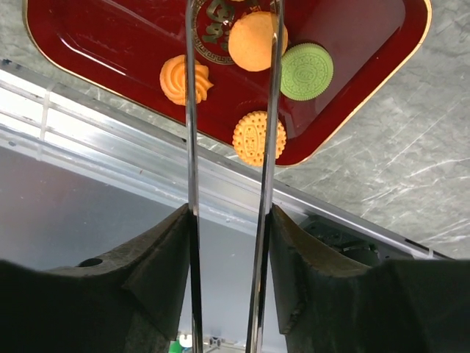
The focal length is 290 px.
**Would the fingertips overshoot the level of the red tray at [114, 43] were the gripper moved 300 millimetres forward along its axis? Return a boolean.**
True

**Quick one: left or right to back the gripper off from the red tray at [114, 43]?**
Right.

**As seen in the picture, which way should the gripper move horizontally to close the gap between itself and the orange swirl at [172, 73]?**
Left.

